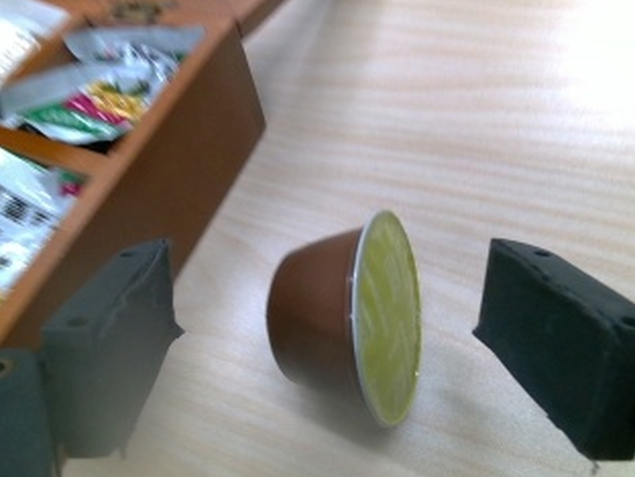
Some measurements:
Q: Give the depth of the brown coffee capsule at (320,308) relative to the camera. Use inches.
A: around 3.6 inches
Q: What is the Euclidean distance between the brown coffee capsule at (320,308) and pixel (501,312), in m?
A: around 0.037 metres
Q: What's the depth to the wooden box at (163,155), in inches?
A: around 5.2 inches
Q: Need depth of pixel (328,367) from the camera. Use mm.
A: around 97 millimetres
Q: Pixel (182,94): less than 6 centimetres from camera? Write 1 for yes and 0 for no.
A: 0
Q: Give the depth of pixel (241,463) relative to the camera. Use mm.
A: around 126 millimetres
